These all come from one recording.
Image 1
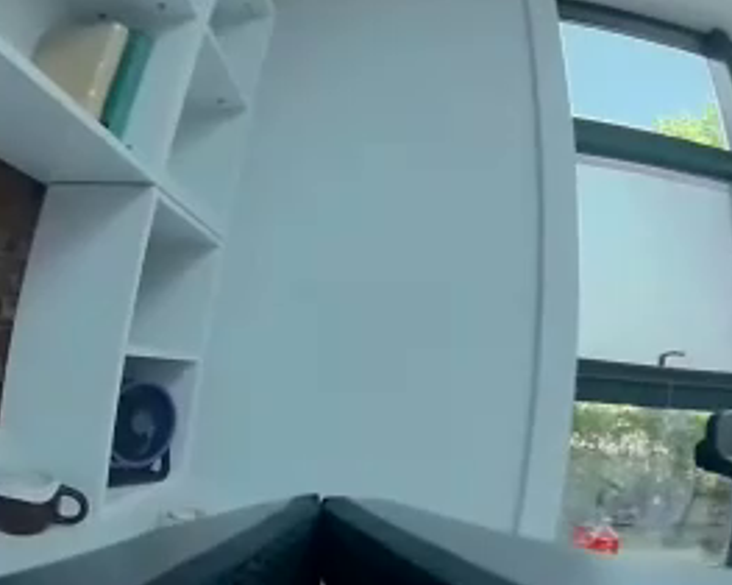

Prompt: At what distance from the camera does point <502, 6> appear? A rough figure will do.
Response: Roughly 121 centimetres.

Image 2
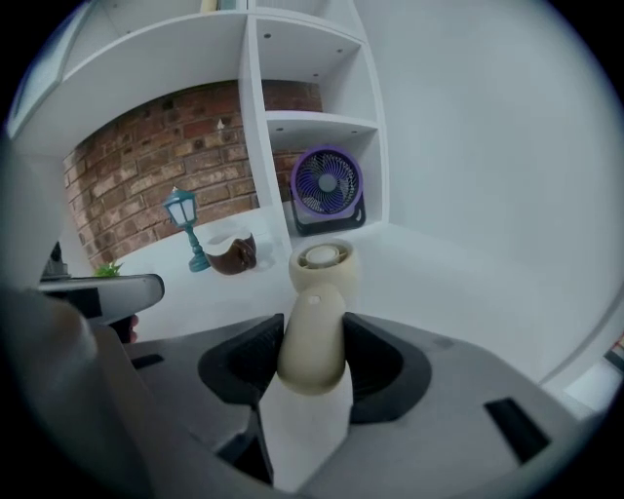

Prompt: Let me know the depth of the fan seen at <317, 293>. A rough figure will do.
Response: Roughly 10 centimetres.

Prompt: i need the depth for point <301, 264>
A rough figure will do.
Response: Roughly 14 centimetres.

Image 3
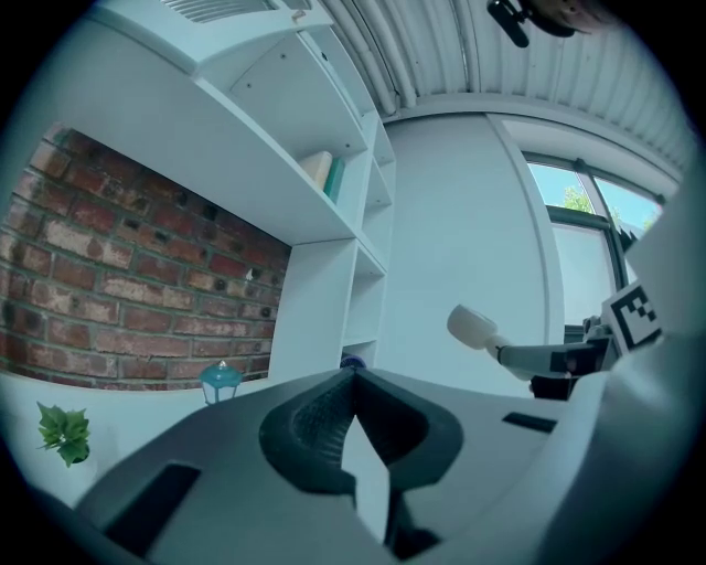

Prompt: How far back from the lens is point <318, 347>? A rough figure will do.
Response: Roughly 38 centimetres.

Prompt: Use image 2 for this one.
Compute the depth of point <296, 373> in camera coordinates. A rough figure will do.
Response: Roughly 7 centimetres.

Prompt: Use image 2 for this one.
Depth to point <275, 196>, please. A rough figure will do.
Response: Roughly 24 centimetres.

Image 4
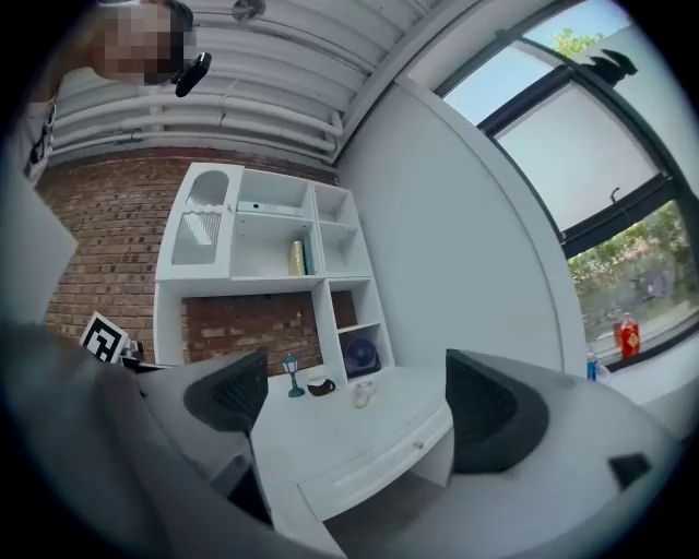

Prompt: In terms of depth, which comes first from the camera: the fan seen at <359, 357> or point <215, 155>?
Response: The fan seen at <359, 357>.

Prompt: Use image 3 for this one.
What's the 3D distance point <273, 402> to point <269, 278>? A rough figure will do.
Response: Roughly 56 centimetres.

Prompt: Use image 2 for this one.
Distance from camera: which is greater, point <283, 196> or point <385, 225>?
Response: Point <283, 196>.

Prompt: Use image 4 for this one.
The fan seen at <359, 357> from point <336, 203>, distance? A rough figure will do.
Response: Roughly 106 centimetres.

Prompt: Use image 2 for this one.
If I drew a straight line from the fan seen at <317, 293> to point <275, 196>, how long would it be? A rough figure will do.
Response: Roughly 19 centimetres.

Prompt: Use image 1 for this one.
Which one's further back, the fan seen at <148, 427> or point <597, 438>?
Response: Point <597, 438>.

